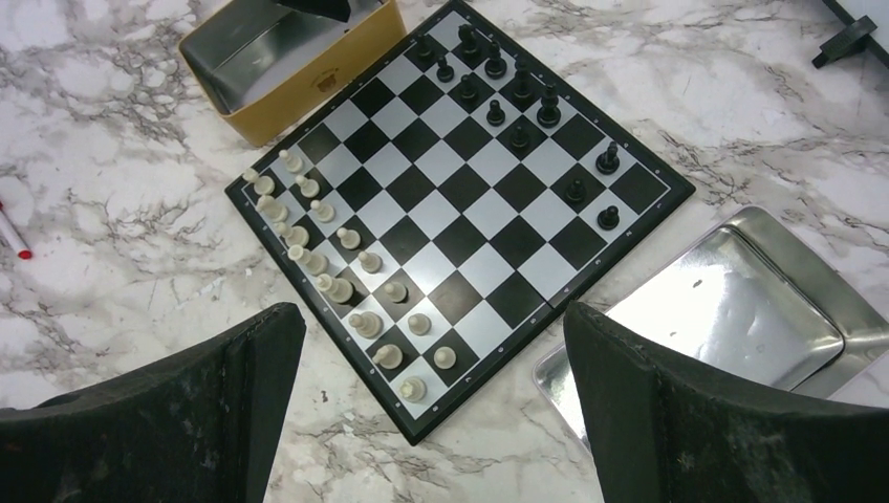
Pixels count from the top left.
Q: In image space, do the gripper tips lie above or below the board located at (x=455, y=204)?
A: In the image, the gripper tips are below the board located at (x=455, y=204).
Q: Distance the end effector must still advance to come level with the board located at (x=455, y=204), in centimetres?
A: 18.6 cm from the fingertips.
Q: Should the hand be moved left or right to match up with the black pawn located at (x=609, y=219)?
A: That's right.
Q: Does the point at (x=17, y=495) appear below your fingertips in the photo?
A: Yes.
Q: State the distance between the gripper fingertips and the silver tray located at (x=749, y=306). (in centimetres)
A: 28.1 cm.
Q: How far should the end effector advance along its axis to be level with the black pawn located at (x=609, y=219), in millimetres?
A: 152 mm in the pointing direction.
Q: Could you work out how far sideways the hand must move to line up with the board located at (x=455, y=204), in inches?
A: Probably 0.5 in to the right.
